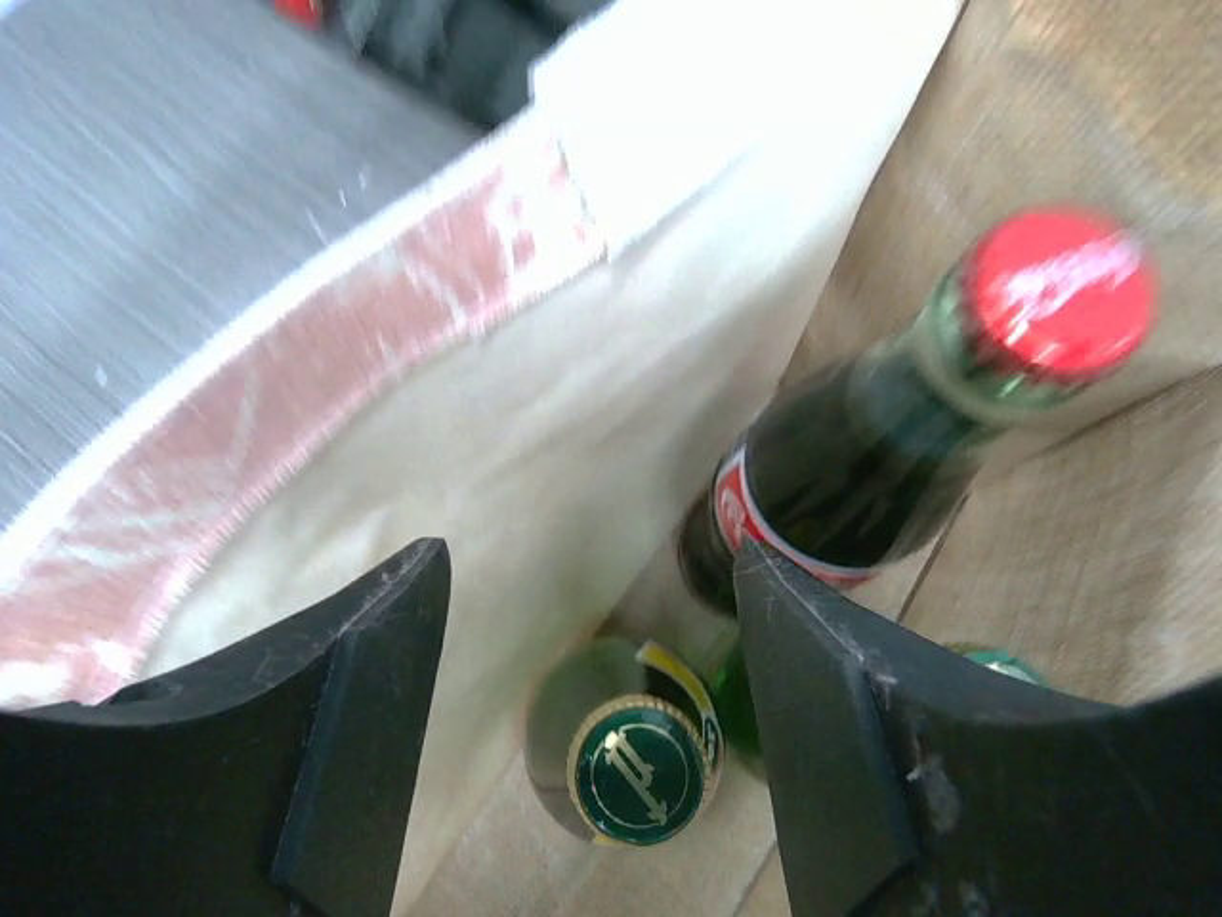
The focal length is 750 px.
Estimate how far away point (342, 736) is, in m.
0.092
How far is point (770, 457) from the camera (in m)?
0.187
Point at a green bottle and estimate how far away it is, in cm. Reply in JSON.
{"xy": [625, 753], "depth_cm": 14.1}
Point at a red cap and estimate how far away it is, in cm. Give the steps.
Location: (1058, 287)
Edge pixels: (965, 296), (1152, 296)
Size in the image = 1152 - 965 = 187 px
True size ≈ 2.5 cm
Distance from the camera = focal length · true size / size in the image = 750 · 2.5 / 187 = 10.0 cm
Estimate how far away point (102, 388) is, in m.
0.363
